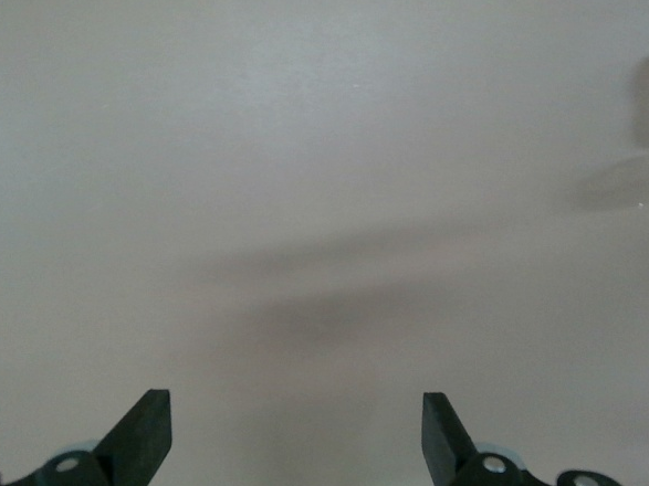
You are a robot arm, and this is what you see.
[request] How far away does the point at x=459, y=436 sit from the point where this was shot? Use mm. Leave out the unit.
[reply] 118
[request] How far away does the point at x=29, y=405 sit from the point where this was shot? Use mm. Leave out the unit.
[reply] 550
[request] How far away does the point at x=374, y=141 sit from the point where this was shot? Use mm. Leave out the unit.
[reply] 472
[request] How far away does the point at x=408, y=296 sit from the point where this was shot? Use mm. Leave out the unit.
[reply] 516
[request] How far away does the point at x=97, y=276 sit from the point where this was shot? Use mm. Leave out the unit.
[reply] 508
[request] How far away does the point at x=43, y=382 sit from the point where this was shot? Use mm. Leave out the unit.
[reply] 543
